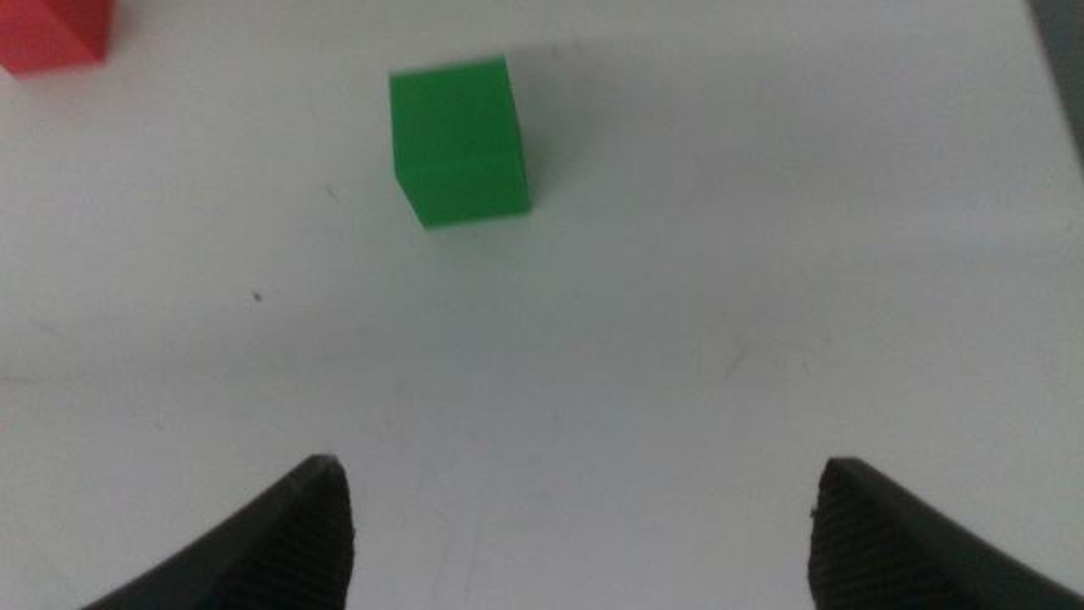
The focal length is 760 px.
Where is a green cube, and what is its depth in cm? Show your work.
Location: (458, 143)
Opposite edges: (443, 67), (469, 220)
Size in the image = √((469 − 443)² + (220 − 67)²) = 155 px
True size ≈ 6.7 cm
Distance from the camera = focal length × true size / size in the image = 760 × 6.7 / 155 = 32.9 cm
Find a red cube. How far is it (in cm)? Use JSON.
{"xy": [55, 34], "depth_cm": 38.5}
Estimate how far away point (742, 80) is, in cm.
37.3
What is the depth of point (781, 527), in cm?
30.0
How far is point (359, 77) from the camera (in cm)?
38.8
